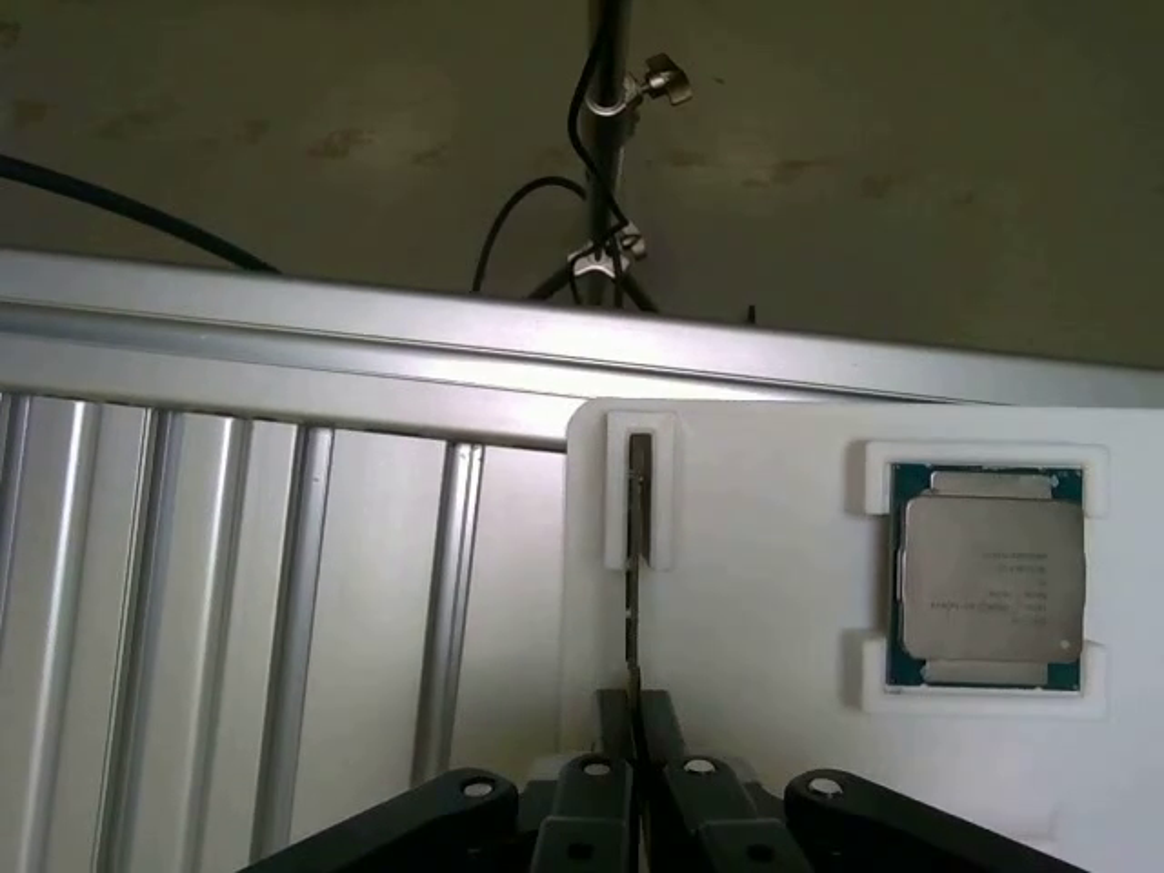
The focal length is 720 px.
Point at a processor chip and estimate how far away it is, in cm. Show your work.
Location: (988, 541)
Edge pixels: (985, 684), (990, 470)
Size in the image = √((990 - 985)² + (684 - 470)²) = 214 px
Real size ≈ 5.0 cm
Distance from the camera = focal length · real size / size in the image = 720 · 5.0 / 214 = 16.8 cm
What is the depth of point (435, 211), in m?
1.076
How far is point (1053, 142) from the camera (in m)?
1.092
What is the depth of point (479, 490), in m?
0.187
